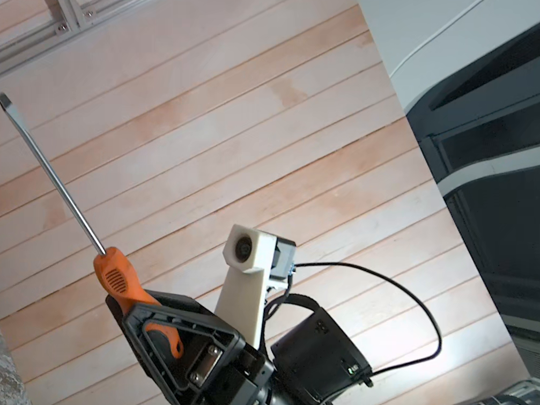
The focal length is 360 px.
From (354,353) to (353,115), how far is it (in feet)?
2.046

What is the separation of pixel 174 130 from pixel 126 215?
19.8cm

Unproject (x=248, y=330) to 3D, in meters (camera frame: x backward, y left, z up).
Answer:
(-0.269, 0.017, -0.090)

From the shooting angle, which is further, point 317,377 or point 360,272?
point 360,272

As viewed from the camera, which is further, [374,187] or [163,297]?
[374,187]

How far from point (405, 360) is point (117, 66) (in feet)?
2.748

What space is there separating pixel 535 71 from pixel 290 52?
1.905 meters

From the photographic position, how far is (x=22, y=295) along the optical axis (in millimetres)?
633

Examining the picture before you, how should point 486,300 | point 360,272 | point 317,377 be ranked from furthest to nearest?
point 486,300 > point 360,272 > point 317,377

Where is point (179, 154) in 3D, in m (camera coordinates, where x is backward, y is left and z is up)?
(-0.758, 0.193, 0.095)

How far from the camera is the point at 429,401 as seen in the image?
84.2 centimetres

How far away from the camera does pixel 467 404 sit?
0.851 m

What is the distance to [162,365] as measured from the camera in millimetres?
222

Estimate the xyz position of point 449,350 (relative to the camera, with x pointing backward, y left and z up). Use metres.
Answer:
(-0.867, -0.355, -0.295)

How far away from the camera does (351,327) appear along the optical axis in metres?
0.826

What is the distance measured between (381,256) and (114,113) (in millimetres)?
632

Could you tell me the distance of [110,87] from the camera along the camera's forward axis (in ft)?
2.379

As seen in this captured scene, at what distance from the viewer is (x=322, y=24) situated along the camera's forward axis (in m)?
0.861

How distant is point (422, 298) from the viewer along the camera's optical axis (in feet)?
2.848

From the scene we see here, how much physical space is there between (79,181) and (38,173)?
0.284 ft

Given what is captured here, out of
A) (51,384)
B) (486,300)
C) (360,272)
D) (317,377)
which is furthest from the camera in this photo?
(486,300)

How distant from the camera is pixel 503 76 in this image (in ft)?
8.042

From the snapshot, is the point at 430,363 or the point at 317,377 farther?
the point at 430,363
